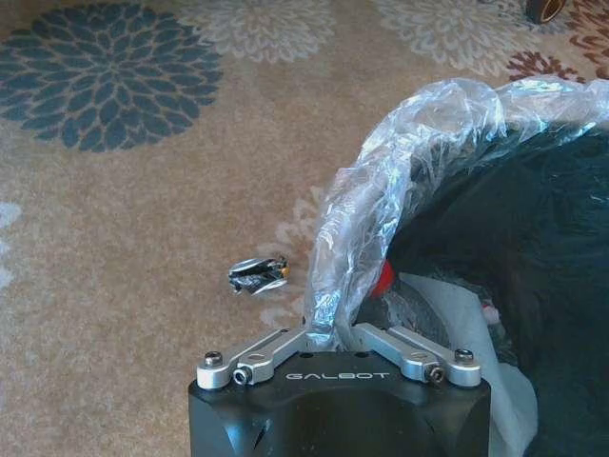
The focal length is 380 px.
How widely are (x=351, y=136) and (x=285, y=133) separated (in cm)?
12.1

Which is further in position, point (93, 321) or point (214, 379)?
point (93, 321)

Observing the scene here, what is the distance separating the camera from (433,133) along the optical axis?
17.0 cm

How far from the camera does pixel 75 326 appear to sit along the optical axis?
46.2 cm

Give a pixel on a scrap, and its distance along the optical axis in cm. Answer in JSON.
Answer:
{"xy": [258, 274], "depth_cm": 47.6}

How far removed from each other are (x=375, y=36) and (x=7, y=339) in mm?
855

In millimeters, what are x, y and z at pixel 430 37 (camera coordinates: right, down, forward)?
(289, -456, 866)

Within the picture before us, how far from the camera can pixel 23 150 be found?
0.558m

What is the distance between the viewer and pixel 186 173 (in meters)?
0.589

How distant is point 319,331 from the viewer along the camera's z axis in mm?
163

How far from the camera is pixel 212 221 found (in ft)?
1.834

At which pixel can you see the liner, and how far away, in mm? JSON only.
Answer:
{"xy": [400, 171], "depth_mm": 166}

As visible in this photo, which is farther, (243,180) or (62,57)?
(62,57)

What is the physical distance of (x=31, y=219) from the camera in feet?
1.684

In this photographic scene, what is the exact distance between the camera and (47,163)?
0.556 meters

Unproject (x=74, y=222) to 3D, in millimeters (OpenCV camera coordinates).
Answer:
(-325, -16, 522)

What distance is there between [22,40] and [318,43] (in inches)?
21.48

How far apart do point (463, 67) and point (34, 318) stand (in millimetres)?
920

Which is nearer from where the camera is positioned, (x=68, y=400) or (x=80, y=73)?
(x=68, y=400)
